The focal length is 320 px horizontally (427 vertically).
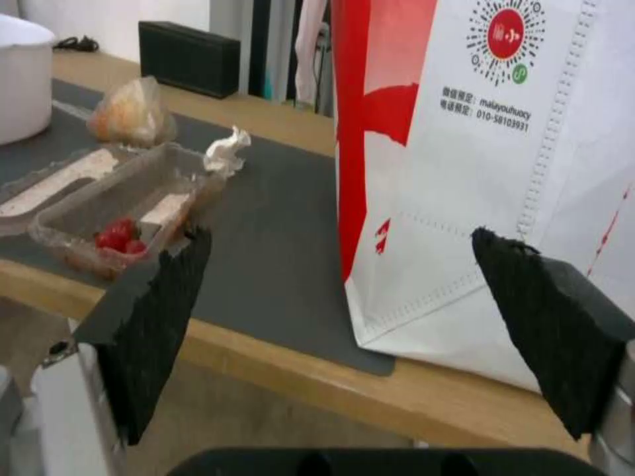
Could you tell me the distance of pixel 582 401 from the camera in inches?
3.06

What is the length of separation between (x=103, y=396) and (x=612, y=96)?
27.1 cm

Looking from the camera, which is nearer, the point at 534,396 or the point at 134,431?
the point at 134,431

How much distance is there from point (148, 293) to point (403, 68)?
0.197 meters

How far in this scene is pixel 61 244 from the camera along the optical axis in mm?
264

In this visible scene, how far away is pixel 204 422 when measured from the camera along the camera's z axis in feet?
3.322

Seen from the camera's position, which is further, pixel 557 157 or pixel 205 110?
pixel 205 110

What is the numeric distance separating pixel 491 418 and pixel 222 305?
0.243 m

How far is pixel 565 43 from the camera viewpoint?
0.621ft

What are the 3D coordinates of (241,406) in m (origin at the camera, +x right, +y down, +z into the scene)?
(-0.259, 0.423, 1.074)

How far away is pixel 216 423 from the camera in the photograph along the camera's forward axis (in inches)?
40.04

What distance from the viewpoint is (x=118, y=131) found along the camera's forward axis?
449mm

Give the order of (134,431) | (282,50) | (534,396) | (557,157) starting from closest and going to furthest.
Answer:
(134,431) < (557,157) < (534,396) < (282,50)

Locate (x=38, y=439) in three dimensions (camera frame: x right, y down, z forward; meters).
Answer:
(-0.057, 0.031, 0.065)

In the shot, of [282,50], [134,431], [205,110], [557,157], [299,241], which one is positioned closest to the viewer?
[134,431]

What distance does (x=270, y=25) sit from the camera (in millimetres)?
997

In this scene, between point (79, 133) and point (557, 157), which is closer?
point (557, 157)

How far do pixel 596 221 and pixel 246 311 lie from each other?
273 millimetres

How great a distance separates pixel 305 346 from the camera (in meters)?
0.282

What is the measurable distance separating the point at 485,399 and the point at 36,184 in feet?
1.588

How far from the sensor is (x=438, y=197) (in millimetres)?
232

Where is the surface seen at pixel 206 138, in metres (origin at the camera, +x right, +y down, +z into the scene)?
(-0.194, -0.129, 0.554)

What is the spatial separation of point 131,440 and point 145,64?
0.856 meters
